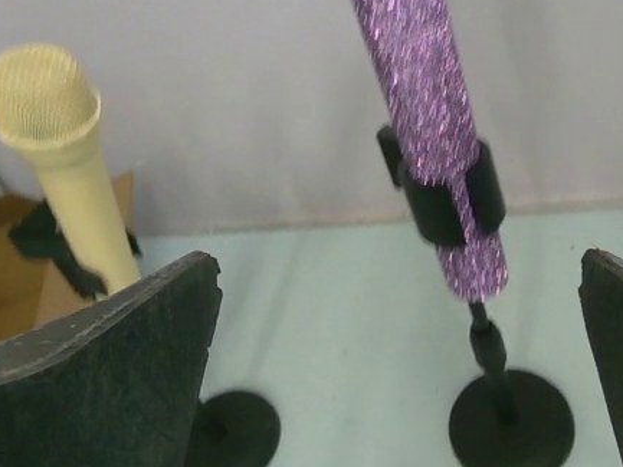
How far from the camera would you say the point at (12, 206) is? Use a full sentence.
The estimated depth of the point at (12, 206) from the camera is 0.803 meters.
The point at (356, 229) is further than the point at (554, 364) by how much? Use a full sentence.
The camera's distance to the point at (356, 229) is greater than its distance to the point at (554, 364) by 0.239 meters.
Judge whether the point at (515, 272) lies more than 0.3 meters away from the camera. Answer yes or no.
Yes.
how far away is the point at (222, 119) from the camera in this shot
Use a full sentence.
In this image, the depth of the point at (222, 119) is roughly 0.784 meters.
